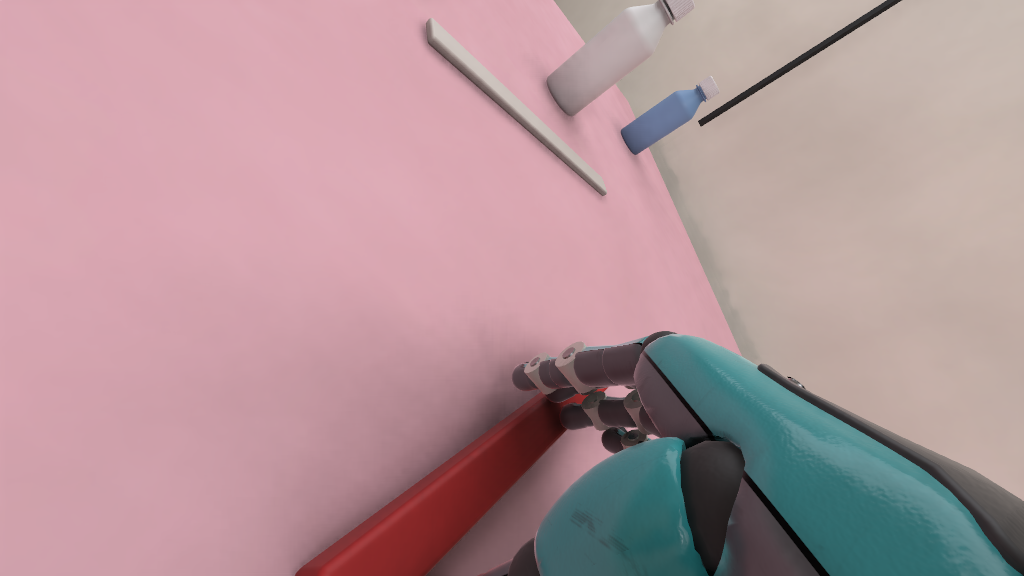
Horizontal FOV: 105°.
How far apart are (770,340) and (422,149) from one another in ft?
2.16

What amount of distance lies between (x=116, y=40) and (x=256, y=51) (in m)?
0.04

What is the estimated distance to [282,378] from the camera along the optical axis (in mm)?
89

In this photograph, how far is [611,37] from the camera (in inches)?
13.22

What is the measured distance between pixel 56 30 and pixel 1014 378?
2.621 feet

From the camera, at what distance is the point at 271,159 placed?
0.366ft

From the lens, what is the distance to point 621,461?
57 millimetres

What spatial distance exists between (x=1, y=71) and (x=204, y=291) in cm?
5.2

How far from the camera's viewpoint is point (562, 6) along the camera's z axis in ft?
3.95

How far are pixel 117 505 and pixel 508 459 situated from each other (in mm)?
82

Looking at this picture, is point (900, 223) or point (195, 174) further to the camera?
point (900, 223)

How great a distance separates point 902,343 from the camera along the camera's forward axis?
1.747 ft

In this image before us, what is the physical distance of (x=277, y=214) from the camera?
0.11m

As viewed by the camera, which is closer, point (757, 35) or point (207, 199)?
point (207, 199)

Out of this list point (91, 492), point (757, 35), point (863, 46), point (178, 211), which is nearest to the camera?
point (91, 492)

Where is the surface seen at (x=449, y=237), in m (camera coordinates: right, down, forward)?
(-0.025, -0.020, 0.159)

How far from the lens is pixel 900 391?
522 mm

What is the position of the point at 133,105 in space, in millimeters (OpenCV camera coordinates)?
(-86, -41, 90)

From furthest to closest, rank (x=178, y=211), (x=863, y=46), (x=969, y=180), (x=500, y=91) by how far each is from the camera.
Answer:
(x=863, y=46), (x=969, y=180), (x=500, y=91), (x=178, y=211)

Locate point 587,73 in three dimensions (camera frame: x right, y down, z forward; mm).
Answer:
(67, -191, 352)

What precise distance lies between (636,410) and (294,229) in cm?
10.9

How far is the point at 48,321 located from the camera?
0.07 m
